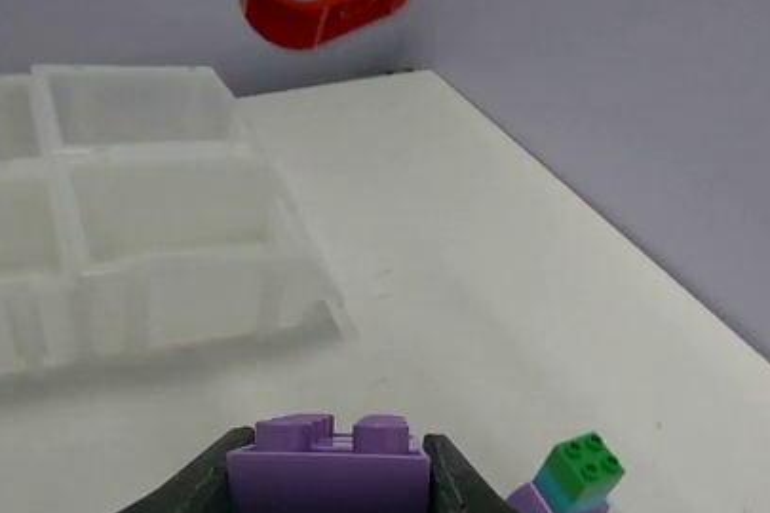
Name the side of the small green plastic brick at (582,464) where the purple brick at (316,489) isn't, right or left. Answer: right
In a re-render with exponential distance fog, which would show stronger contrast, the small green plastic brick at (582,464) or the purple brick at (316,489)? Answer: the purple brick
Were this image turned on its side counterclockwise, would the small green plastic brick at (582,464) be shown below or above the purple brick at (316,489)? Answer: above
